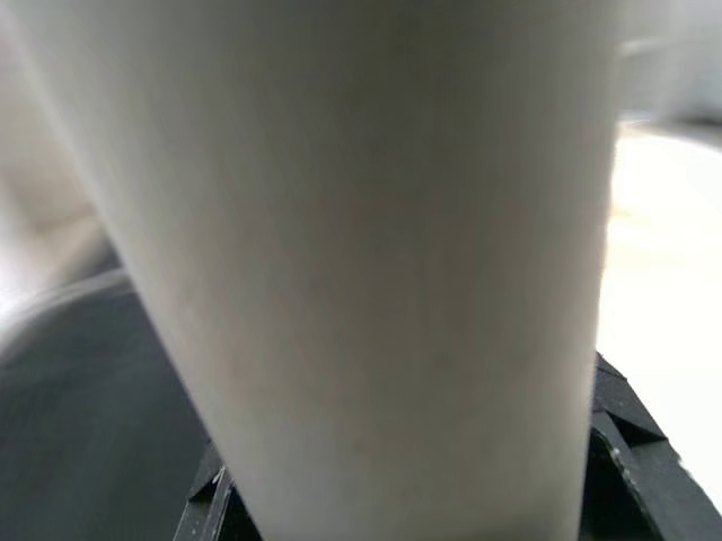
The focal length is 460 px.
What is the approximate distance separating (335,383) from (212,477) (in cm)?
3.0

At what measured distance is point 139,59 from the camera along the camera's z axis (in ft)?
0.138

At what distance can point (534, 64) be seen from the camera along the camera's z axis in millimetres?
44

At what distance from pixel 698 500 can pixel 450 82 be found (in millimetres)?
59

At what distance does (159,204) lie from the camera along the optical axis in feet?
0.156

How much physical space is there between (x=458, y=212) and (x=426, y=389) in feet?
0.067

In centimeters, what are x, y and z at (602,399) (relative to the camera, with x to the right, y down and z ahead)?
(3.6, 2.0, 6.8)

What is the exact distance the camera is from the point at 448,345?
50 millimetres

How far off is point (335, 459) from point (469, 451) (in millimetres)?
17

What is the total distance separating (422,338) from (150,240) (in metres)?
0.032

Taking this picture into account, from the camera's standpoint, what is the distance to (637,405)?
0.067 m

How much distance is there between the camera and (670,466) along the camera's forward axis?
0.060 metres

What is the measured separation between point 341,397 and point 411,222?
0.071 feet

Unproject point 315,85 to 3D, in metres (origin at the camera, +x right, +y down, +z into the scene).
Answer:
(-0.004, -0.016, 0.041)

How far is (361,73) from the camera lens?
0.041m

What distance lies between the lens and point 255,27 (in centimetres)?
3.9

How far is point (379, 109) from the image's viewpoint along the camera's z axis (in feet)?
0.138

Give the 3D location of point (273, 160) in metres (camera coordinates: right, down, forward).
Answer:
(-0.008, -0.010, 0.043)
